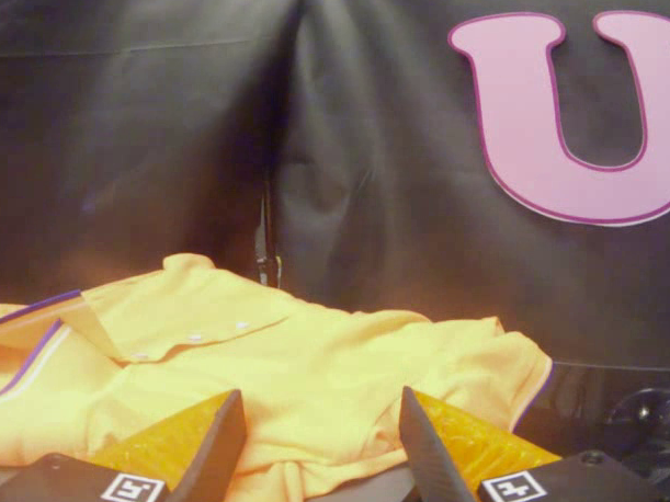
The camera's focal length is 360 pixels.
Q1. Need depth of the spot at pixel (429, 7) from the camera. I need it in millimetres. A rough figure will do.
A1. 367 mm.

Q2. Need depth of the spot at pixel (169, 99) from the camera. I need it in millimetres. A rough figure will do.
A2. 405 mm.

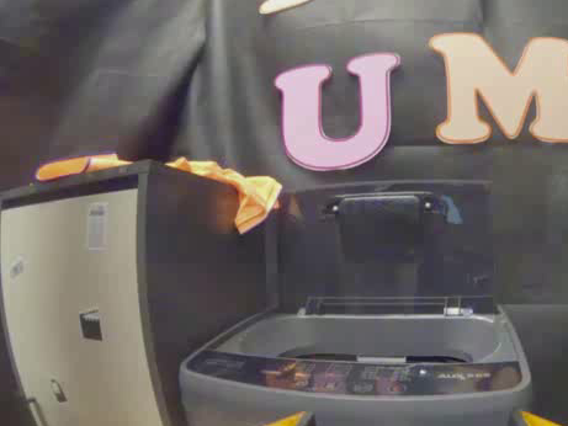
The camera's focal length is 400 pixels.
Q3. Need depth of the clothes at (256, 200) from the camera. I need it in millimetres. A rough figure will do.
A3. 597 mm.

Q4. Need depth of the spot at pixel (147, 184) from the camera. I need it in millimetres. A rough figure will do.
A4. 408 mm.

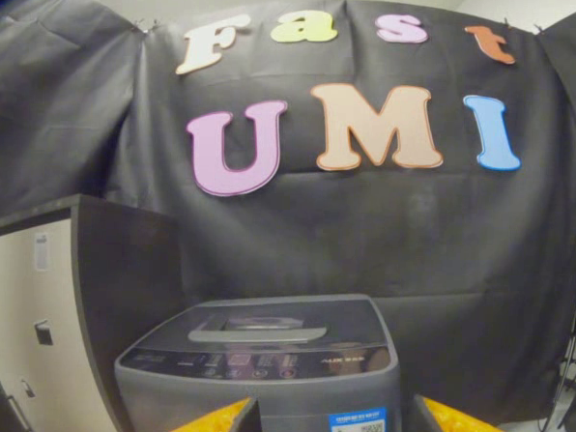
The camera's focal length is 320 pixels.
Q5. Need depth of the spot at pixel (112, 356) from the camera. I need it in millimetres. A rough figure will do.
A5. 347 mm.

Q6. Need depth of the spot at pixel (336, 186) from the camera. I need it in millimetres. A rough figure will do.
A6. 800 mm.

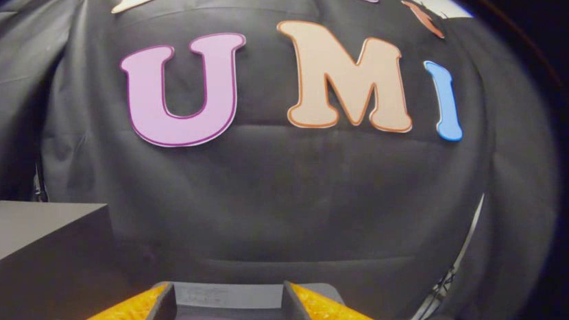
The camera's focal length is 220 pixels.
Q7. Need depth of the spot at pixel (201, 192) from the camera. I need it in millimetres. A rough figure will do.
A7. 471 mm.

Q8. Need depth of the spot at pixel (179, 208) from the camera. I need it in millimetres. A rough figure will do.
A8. 469 mm.

